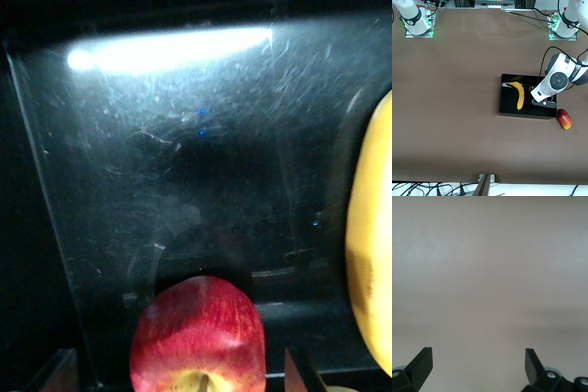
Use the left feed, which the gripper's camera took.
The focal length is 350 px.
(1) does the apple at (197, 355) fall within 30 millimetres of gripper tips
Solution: yes
